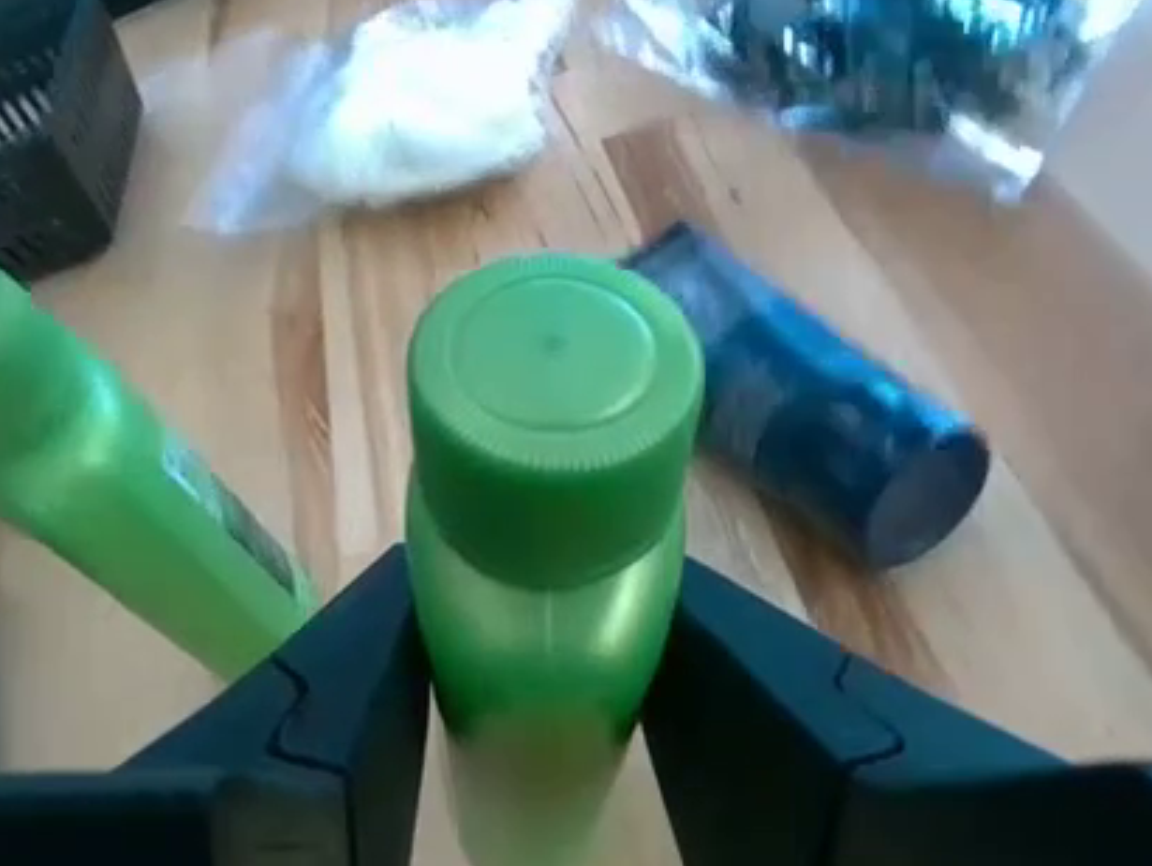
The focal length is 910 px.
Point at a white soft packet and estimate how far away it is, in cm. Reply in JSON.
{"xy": [436, 80], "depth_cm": 25.8}
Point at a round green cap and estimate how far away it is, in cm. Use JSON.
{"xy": [549, 515], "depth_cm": 6.3}
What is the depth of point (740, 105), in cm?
24.7
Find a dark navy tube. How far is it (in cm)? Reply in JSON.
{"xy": [816, 417], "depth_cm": 15.5}
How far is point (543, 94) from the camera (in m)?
0.272
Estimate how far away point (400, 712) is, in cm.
7.7
